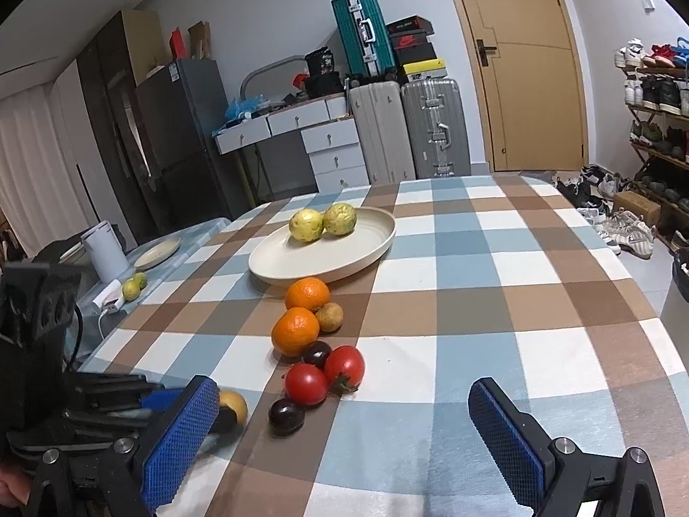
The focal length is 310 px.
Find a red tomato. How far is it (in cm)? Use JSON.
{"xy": [306, 382], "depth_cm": 19.7}
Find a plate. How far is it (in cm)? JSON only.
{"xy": [157, 254], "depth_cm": 90.6}
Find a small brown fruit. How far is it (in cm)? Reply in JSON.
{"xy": [330, 314], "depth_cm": 26.2}
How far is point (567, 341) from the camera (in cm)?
19.1
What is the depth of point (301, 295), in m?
0.271
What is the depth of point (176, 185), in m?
2.079
